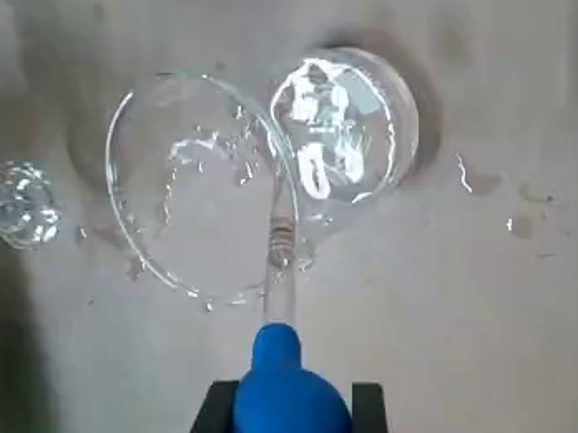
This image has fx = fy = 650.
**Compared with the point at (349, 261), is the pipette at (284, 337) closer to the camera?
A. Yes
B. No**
A

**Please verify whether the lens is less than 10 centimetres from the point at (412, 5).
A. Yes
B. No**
B

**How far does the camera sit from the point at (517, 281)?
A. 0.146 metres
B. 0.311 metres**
B

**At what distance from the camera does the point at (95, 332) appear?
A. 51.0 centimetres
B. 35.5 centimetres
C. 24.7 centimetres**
A

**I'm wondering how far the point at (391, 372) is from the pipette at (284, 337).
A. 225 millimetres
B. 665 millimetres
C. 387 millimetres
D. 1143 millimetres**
A

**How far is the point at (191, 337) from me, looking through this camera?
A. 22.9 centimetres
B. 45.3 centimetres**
B

